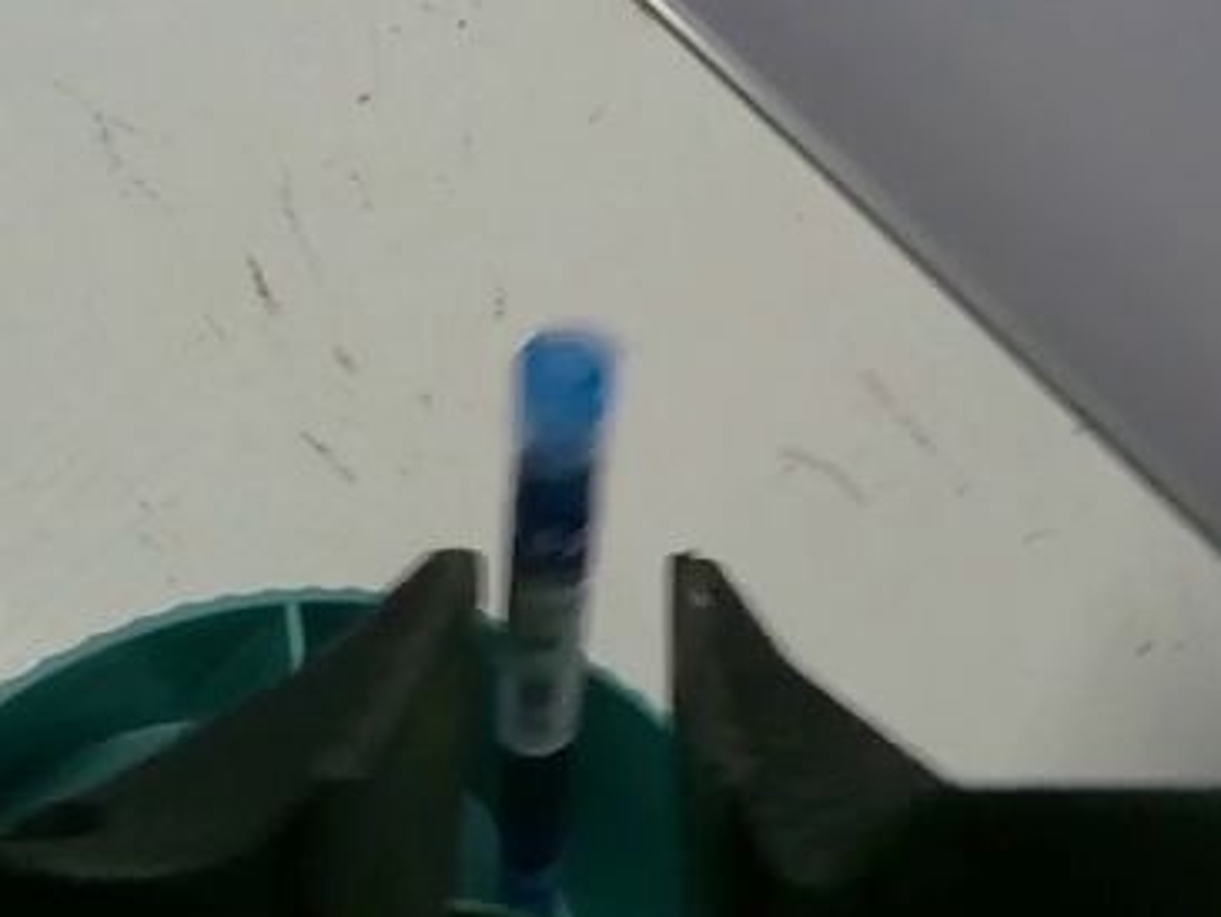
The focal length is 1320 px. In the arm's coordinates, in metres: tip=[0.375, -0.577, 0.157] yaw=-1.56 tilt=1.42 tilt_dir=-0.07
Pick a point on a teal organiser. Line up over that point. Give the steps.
Teal organiser: at (108, 664)
Going straight down, the gripper lands at: (247, 824)
Error right in the picture ~ -0.041 m
Error up in the picture ~ -0.001 m
Picture right, in the arm's axes = (cos(yaw), sin(yaw)) = (cos(-1.56), sin(-1.56)) = (0.011, -1.000)
Picture up, in the arm's axes = (-sin(yaw), cos(yaw)) = (1.000, 0.011)
Move = error right * picture right + error up * picture up = -0.041 * (0.011, -1.000) + (-0.001) * (1.000, 0.011) = (-0.001, 0.041) m
New position = tip + move = (0.375, -0.577) + (-0.001, 0.041) = (0.374, -0.536) m
Length of the move = sqrt((-0.001)**2 + 0.041**2) = 0.041 m
Lined up before moving (within 0.02 m)? 0.041 >= 0.02, so no
